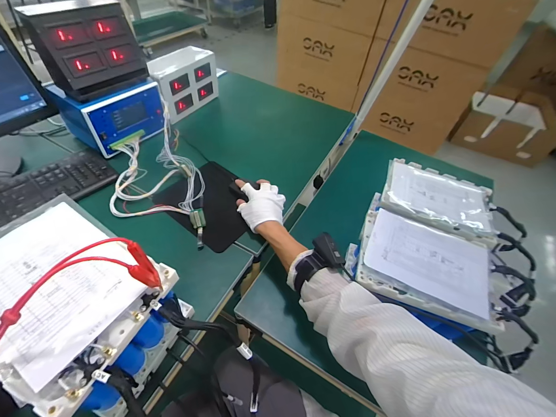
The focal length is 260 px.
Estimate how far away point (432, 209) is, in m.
0.595
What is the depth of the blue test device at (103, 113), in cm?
71.8
